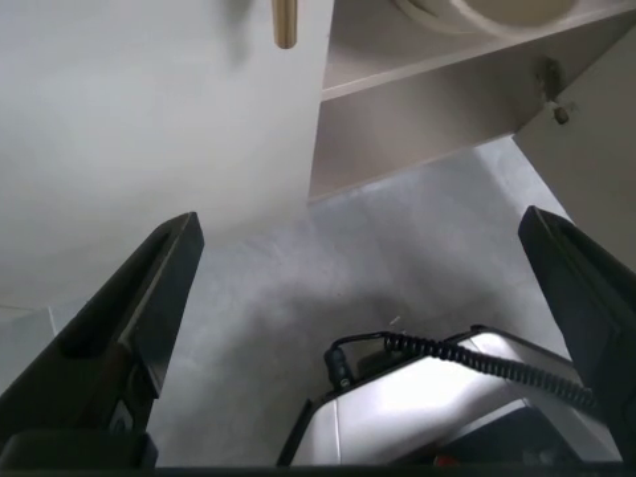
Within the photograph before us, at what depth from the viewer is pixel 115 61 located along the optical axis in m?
0.226

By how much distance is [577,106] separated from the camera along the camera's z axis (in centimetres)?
56.9

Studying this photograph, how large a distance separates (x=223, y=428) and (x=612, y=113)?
0.717 meters

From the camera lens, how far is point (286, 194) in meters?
0.540

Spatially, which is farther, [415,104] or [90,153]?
[415,104]

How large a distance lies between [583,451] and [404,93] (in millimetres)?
551

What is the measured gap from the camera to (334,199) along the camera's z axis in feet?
2.584

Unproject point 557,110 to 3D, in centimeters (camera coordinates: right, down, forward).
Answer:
(33.9, -18.1, 59.9)

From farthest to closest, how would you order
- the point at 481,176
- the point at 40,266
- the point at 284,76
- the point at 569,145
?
the point at 481,176
the point at 569,145
the point at 40,266
the point at 284,76

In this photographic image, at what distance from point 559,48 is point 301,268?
0.505m

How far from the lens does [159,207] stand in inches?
16.99

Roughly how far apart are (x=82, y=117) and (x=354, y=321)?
570 millimetres

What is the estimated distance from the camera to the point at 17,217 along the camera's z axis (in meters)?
0.343

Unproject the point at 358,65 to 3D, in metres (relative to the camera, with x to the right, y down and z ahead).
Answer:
(0.036, -0.152, 0.380)

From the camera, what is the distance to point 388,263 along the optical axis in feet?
2.529

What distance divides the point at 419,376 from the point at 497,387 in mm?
95

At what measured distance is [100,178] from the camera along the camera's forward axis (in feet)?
1.088

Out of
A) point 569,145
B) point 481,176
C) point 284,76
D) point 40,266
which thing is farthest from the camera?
point 481,176

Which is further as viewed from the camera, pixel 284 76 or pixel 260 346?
pixel 260 346

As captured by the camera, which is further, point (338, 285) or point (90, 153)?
point (338, 285)

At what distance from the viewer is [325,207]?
30.87 inches

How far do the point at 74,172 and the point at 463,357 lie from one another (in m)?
0.425

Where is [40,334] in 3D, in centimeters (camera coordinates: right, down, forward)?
(-42.6, 14.8, 66.8)
